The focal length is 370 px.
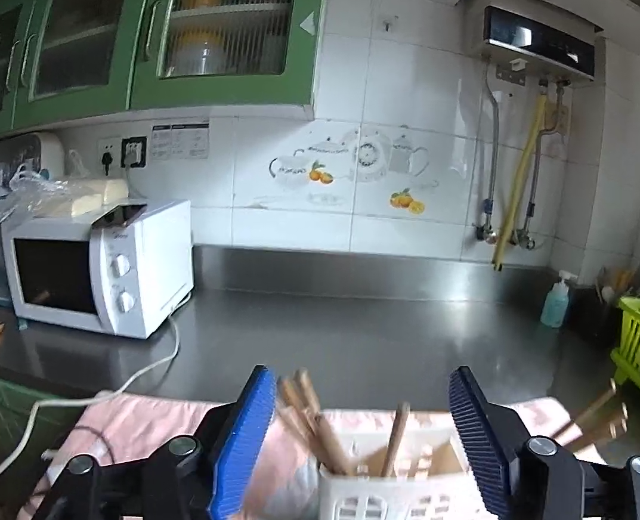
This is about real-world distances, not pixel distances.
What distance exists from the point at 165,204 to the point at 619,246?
1.268 meters

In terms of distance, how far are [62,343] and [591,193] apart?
4.598ft

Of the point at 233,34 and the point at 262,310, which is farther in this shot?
the point at 262,310

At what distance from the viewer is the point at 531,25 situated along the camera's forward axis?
2.173 ft

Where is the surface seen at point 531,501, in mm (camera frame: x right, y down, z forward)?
(45, 53, 58)

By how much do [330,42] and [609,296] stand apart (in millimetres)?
1047

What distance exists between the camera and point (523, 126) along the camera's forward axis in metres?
0.910

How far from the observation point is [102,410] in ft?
1.527

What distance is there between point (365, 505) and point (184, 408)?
35.2cm

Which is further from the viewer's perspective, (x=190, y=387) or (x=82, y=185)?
(x=82, y=185)

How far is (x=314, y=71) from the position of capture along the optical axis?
0.602 meters

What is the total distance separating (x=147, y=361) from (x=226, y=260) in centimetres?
43.8

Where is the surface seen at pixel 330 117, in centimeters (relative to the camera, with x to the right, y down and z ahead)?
(2.0, -37.9, 93.0)

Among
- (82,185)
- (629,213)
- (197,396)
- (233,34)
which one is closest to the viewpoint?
(197,396)

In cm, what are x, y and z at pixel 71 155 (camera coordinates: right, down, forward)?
(-71.5, -30.2, 84.2)

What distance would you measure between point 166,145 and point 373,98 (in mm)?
584

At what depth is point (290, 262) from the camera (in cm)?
102.1

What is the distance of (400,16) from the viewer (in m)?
0.840

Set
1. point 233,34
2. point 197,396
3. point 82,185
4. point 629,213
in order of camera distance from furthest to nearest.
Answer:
point 629,213, point 82,185, point 233,34, point 197,396

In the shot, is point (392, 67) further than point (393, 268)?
No

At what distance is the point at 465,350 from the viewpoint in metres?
0.751

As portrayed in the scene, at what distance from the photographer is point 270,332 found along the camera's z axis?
2.625ft

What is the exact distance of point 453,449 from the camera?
0.300 meters
